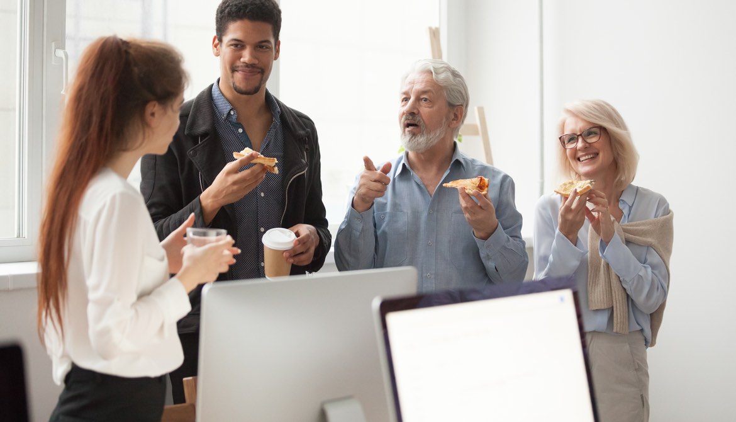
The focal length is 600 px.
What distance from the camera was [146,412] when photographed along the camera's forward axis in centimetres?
104

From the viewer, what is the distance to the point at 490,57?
3.87m

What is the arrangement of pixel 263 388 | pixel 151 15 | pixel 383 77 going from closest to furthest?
1. pixel 263 388
2. pixel 151 15
3. pixel 383 77

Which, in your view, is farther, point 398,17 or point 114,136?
point 398,17

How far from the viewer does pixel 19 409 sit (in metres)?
0.74

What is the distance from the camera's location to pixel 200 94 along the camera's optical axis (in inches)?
79.5

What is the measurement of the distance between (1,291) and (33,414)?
1.46 ft

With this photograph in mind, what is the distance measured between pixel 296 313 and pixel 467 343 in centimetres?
26

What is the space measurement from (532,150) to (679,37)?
1058 mm

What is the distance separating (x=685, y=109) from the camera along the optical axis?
2797 mm

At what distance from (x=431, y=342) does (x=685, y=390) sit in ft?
8.28

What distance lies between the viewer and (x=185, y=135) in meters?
1.92

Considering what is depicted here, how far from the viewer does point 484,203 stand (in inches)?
75.1

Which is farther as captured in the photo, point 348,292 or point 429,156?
point 429,156

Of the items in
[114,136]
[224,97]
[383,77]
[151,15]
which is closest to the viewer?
[114,136]

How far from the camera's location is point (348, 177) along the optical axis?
350cm

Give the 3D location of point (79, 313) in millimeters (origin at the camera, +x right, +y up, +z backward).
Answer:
(-473, -169, -984)

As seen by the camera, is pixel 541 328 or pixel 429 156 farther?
pixel 429 156

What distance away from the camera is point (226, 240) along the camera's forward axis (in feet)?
3.42

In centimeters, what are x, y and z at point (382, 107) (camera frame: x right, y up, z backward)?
(9, 63, -367)

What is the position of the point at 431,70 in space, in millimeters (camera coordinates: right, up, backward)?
(229, 507, -2174)

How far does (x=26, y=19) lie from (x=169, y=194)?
1205mm

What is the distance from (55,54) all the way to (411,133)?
1.53m
